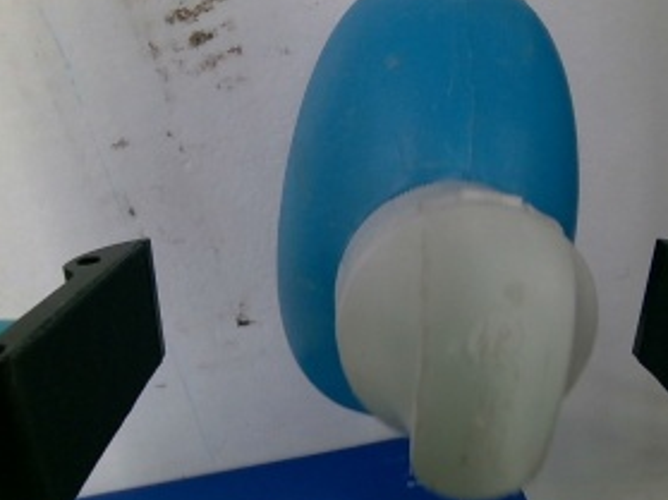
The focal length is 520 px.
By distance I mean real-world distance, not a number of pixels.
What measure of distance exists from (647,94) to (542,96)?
0.667 ft

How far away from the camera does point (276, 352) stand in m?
0.277

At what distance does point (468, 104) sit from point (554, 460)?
28.8cm

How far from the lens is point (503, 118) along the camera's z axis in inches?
3.08

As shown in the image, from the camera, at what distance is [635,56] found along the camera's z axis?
23.6cm

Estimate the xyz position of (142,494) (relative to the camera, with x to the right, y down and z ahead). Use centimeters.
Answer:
(-10.7, 13.7, 29.3)

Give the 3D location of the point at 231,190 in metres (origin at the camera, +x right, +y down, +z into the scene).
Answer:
(-0.049, -0.029, 0.252)

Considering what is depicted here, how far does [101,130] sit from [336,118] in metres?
0.195

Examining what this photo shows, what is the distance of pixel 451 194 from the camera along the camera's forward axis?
0.215ft

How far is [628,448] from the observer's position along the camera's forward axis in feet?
0.982

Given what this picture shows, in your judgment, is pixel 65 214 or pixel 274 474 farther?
pixel 274 474

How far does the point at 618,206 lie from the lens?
258 millimetres

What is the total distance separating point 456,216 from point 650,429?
1.019ft

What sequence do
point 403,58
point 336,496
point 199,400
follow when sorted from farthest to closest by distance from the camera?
point 199,400 → point 336,496 → point 403,58

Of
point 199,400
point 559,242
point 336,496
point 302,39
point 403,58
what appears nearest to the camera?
point 559,242

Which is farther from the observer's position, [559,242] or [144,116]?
[144,116]

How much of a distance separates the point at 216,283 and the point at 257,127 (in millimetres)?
80

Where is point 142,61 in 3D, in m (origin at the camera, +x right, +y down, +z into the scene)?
(-0.085, -0.084, 0.234)

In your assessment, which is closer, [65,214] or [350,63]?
[350,63]

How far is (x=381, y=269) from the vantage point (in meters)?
0.063

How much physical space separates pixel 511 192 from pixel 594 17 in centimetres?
20.4

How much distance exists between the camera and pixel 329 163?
82mm

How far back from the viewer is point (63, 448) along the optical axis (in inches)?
2.82
